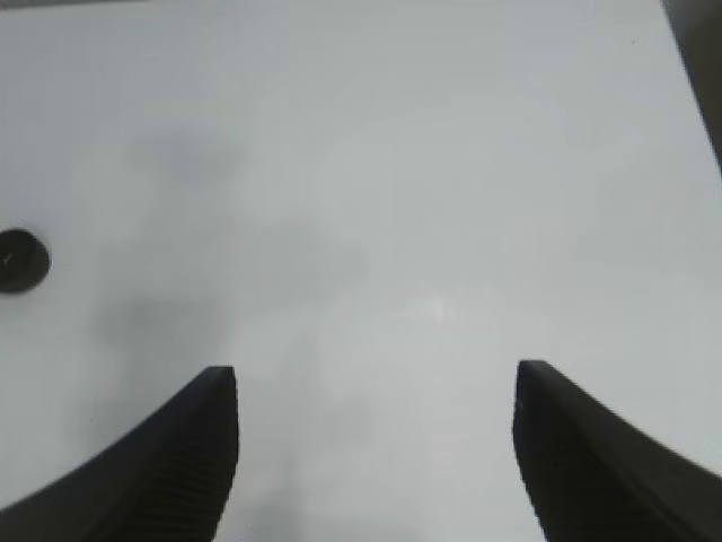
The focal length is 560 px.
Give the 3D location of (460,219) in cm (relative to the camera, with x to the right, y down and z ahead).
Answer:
(7.8, -2.5, 44.1)

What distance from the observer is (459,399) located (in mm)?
372

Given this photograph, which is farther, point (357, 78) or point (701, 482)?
point (357, 78)

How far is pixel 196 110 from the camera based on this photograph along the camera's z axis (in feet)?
1.68

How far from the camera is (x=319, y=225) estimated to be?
444 mm

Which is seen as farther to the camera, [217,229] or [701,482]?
[217,229]

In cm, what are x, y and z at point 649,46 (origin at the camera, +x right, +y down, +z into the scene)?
(26.6, -18.9, 52.6)

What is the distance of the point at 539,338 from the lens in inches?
15.36

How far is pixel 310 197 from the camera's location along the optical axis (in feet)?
1.50

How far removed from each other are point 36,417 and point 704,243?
0.48 m

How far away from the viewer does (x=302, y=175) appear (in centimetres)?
46.9

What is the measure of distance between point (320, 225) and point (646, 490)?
0.38 metres

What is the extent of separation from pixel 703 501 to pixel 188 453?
0.07 metres

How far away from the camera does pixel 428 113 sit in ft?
1.63

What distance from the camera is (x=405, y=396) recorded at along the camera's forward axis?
14.75 inches

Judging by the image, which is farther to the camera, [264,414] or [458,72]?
[458,72]

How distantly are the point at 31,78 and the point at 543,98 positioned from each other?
1.558 ft
